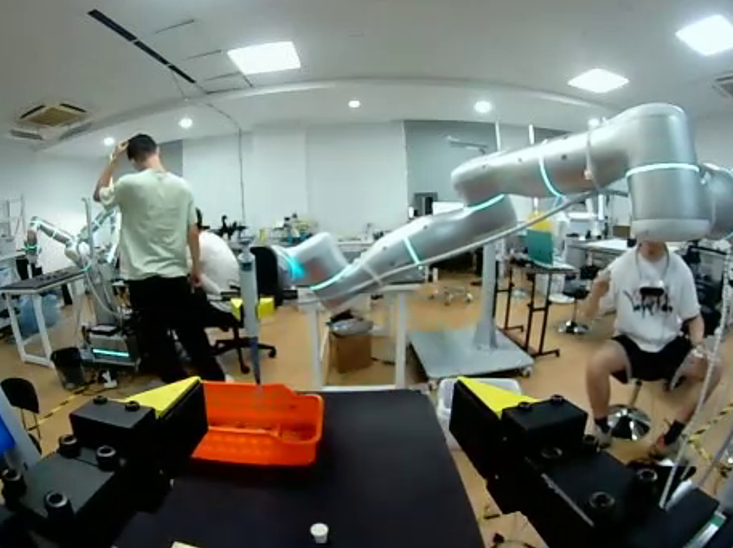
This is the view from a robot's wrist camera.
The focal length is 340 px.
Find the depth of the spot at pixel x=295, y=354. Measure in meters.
2.7 m
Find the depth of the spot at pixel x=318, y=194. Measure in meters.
5.1 m
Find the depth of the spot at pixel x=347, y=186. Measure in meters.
5.2 m
